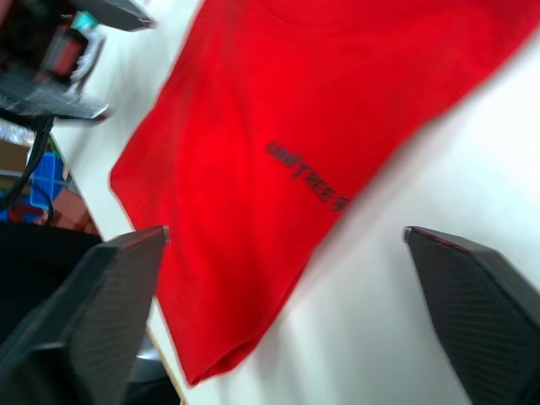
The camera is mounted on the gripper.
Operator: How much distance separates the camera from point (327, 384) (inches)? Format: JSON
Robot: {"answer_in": 4.8}
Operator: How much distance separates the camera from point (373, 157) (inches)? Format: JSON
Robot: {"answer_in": 4.8}
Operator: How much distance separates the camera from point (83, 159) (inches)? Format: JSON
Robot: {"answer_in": 12.2}
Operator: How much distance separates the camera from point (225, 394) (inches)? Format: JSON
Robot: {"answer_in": 5.9}
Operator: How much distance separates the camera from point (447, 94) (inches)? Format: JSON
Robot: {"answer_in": 4.4}
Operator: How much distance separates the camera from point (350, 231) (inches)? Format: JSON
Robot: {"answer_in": 5.0}
